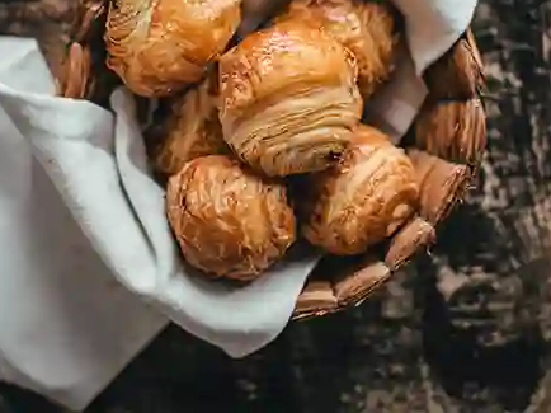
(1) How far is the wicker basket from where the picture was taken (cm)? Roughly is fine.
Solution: 94
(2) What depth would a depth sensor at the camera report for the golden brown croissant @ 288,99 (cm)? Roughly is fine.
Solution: 86
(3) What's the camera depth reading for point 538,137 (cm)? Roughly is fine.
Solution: 102
